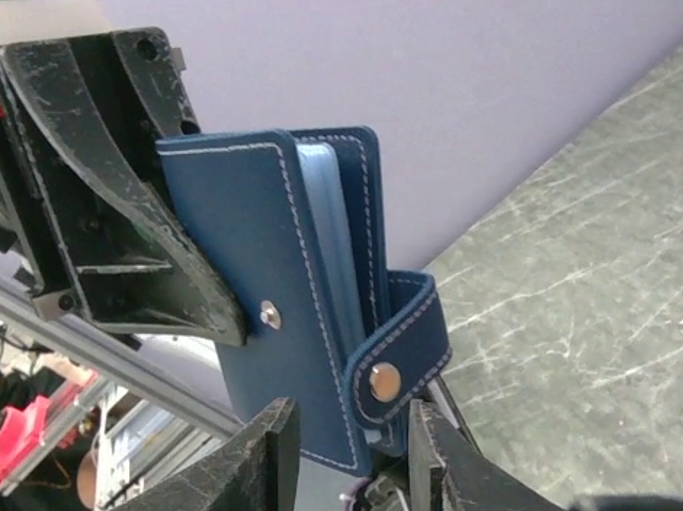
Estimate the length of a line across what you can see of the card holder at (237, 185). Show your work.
True size ≈ 10.0 cm
Opposite edges: (270, 131), (371, 471)
Size in the image = sqrt((371 - 270)^2 + (471 - 131)^2) = 355 px
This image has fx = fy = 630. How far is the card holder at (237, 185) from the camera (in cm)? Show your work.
Depth = focal length * true size / size in the image = 630 * 10.0 / 355 = 17.7 cm
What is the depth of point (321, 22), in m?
0.625
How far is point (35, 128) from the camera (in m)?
0.211
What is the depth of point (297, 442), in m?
0.147
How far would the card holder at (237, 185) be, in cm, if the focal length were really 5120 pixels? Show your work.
Depth = focal length * true size / size in the image = 5120 * 10.0 / 355 = 144.2 cm
